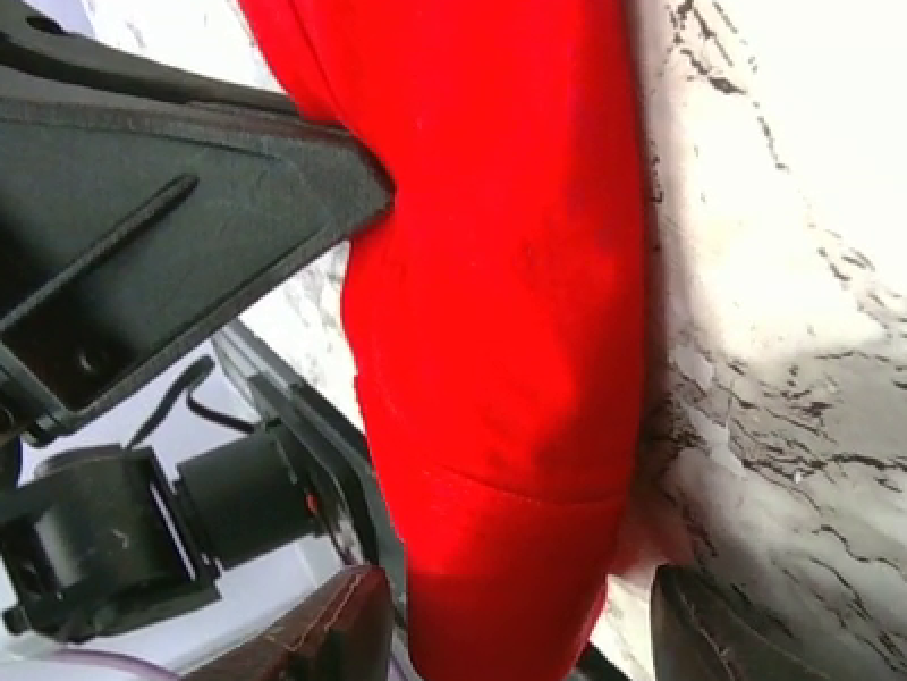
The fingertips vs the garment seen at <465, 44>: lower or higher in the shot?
lower

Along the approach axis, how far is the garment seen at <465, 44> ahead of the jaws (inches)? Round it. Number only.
1

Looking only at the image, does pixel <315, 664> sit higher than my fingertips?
no

